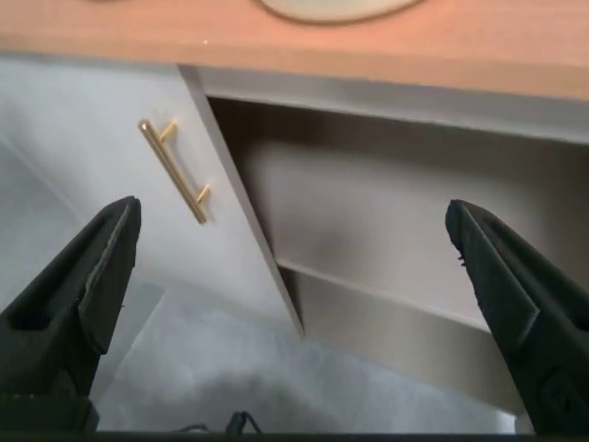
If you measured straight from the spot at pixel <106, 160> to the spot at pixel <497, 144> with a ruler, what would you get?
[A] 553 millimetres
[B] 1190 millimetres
[A] 553 millimetres
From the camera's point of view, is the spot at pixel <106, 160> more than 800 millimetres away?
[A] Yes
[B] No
[B] No
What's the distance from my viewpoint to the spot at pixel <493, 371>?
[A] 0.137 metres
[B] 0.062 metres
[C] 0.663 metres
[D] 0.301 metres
[C] 0.663 metres
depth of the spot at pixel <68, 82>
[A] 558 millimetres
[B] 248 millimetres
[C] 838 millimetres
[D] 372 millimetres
[D] 372 millimetres
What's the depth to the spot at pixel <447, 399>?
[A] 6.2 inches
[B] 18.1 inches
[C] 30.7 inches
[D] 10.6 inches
[C] 30.7 inches
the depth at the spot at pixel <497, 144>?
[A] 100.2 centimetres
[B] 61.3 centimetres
[B] 61.3 centimetres
